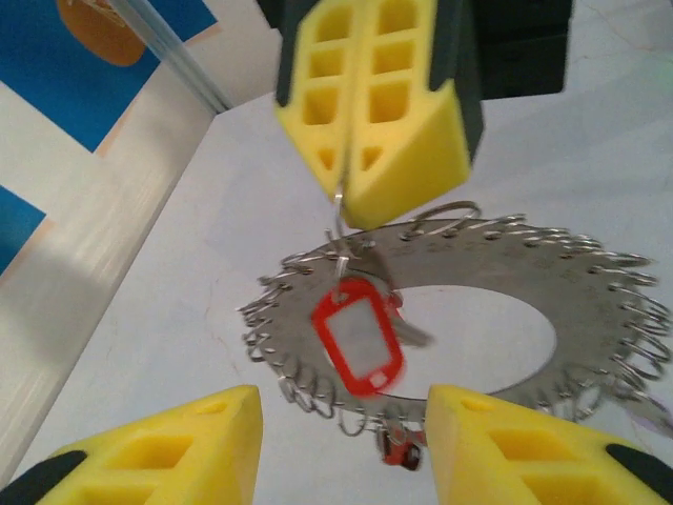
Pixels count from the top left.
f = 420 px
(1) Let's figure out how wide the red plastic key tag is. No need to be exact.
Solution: about 22 mm
